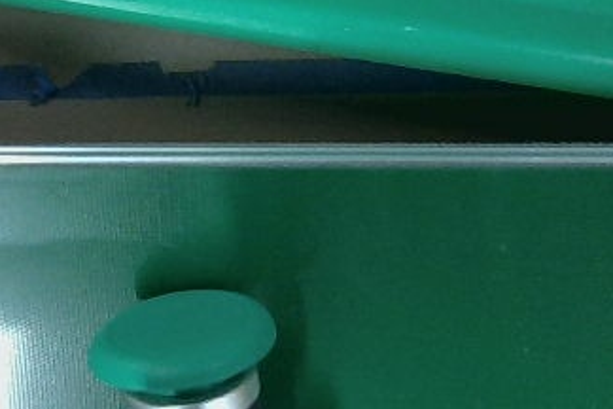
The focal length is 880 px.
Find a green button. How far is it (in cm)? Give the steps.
Pixel: (175, 345)
Edge pixels: (90, 359), (275, 328)
Apparent size = √((275 - 90)² + (359 - 328)²) = 188 px
Real size ≈ 3.9 cm
Distance from the camera = focal length × real size / apparent size = 880 × 3.9 / 188 = 18.3 cm
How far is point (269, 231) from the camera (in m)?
0.19
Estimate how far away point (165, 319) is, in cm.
18.8
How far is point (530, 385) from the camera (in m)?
0.20
